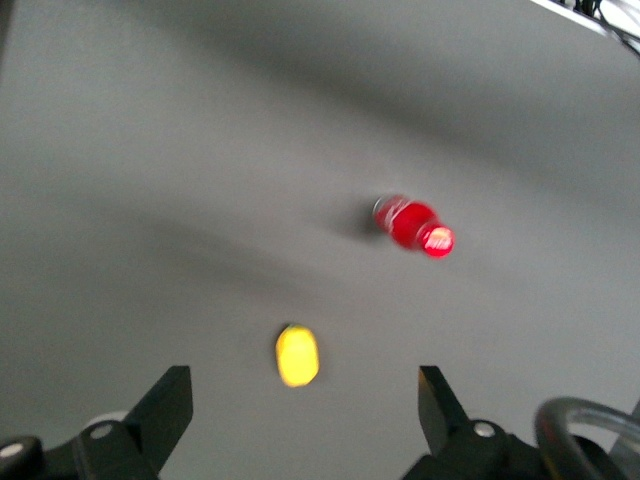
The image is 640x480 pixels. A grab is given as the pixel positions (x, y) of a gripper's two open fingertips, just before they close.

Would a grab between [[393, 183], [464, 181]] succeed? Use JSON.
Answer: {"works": false, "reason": "misses"}

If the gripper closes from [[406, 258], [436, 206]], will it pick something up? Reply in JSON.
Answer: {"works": true}

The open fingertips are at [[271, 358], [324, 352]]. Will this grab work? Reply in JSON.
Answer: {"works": true}

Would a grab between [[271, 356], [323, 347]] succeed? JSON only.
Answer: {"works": true}

